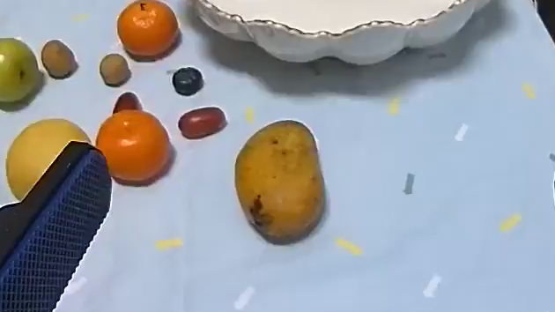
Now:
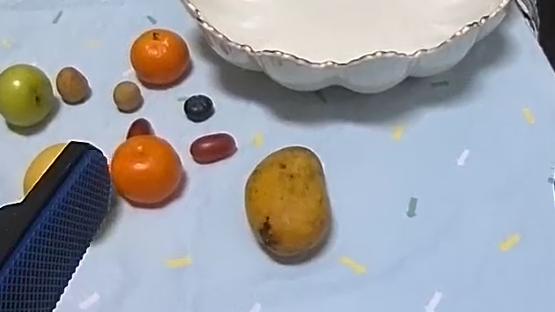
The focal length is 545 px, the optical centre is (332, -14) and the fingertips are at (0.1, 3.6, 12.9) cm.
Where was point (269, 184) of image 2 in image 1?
[261, 162]
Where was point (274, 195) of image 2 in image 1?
[266, 173]
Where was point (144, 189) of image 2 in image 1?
[131, 167]
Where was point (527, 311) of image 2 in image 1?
[527, 297]
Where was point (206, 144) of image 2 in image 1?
[195, 119]
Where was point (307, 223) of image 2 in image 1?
[300, 202]
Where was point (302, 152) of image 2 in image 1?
[295, 127]
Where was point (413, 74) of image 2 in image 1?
[410, 45]
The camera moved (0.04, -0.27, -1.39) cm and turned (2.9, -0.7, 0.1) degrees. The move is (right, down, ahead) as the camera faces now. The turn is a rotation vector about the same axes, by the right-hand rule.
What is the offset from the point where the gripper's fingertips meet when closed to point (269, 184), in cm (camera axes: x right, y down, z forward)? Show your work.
Match in image 1: (261, 162)
Lens distortion: small
Corrected for the turn = (261, 162) rotated by (-2.9, 0.7, -0.1) degrees = (267, 193)
Shift in y = 193 - 184 = 9 px, too small to triangulate
Depth ≈ 29.3 cm
Right of the camera ≈ -3.6 cm
Down from the camera ≈ 11.2 cm
Offset = (right, down, depth) - fingertips = (-3.6, 11.2, 29.3) - (0.1, 3.6, 12.9) = (-3.7, 7.6, 16.4) cm
Is that point where the fingertips would close? no
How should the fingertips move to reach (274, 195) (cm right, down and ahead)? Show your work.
Match in image 1: (266, 173)
Lens distortion: too large to triangulate
Depth ≈ 28.4 cm
Right of the camera ≈ -3.2 cm
Down from the camera ≈ 11.5 cm
Offset = (right, down, depth) - fingertips = (-3.2, 11.5, 28.4) - (0.1, 3.6, 12.9) = (-3.3, 7.9, 15.5) cm
Is that point where the fingertips would close? no
